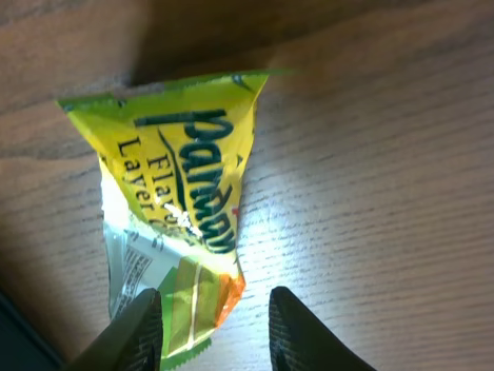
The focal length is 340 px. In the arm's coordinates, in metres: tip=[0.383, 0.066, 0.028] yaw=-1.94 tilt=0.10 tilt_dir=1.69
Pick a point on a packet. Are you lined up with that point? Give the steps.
Packet: pixel (169, 136)
Going straight down, the gripper lands at: (221, 233)
Offset right in the image ≈ -0.010 m
Offset up in the image ≈ 0.049 m
Image right, in the arm's axes = (cos(yaw), sin(yaw)) = (cos(-1.94), sin(-1.94)) = (-0.361, -0.933)
Image up, in the arm's axes = (-sin(yaw), cos(yaw)) = (0.933, -0.361)
Move = offset right * image right + offset up * image up = -0.010 * (-0.361, -0.933) + 0.049 * (0.933, -0.361) = (0.049, -0.008) m
New position = tip + move = (0.383, 0.066) + (0.049, -0.008) = (0.432, 0.058) m
Length of the move = sqrt(0.049^2 + (-0.008)^2) = 0.050 m
Lined up (within 0.02 m)? 0.050 >= 0.02, so no
